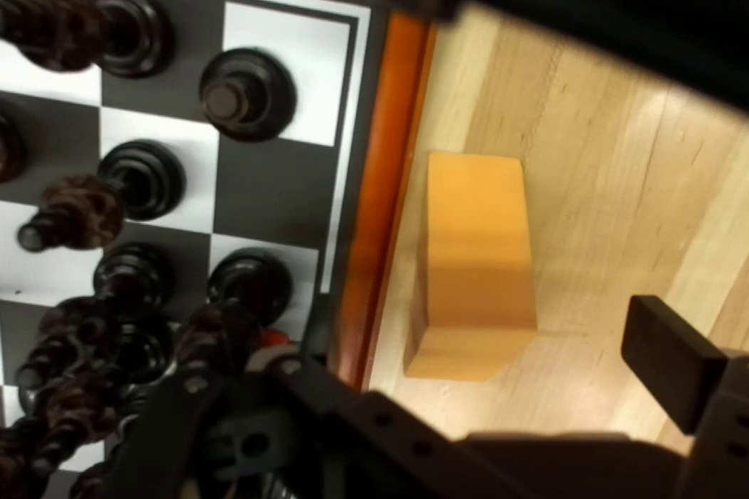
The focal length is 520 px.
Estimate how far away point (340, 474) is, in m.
0.094
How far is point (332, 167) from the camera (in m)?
0.189
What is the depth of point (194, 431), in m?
0.092
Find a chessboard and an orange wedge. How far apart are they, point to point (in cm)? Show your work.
Chessboard: pixel (273, 191), depth ≈ 19.1 cm
Orange wedge: pixel (480, 249), depth ≈ 18.4 cm
Gap in the image plane ≈ 7.8 cm
Depth gap = 19.1 − 18.4 = 0.7 cm
Straight-line distance = √(gap in the image plane² + depth gap²) = √(7.8² + 0.7²) = 7.8 cm
